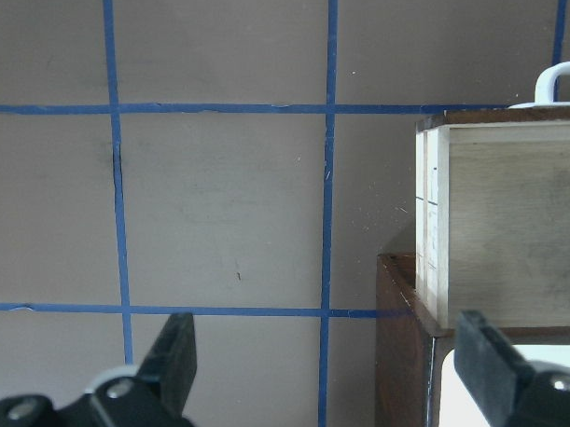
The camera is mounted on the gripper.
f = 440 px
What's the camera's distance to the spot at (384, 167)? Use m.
Maybe 0.473 meters.

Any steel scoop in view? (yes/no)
no

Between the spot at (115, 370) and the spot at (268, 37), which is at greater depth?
The spot at (115, 370), it's more distant.

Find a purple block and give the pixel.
I can't spot any purple block.

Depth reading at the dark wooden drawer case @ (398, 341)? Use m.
About 0.385 meters from the camera.

